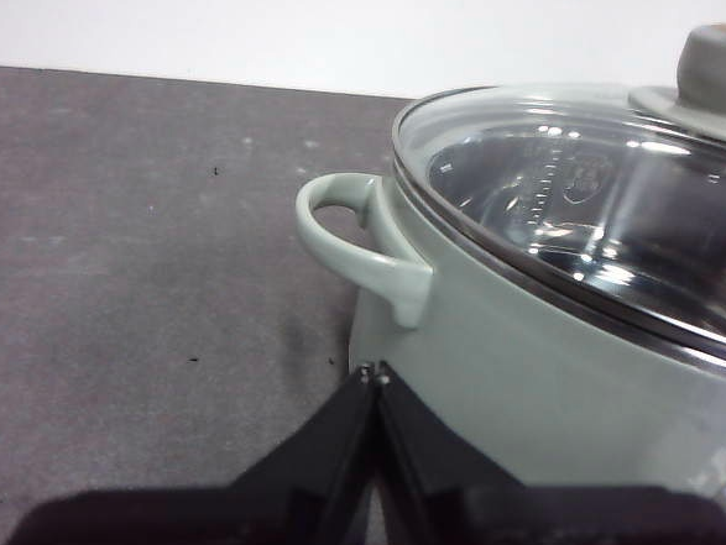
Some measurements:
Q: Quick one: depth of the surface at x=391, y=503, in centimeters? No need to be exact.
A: It's roughly 10 centimeters from the lens.
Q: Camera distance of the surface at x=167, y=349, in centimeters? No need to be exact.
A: It's 31 centimeters away.
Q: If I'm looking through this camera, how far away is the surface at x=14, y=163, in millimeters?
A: The surface at x=14, y=163 sits about 470 millimeters away.
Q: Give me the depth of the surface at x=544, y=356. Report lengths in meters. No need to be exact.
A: I'd say 0.16 meters.
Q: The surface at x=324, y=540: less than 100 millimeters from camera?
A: yes
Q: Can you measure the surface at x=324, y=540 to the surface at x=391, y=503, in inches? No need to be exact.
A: roughly 1 inch
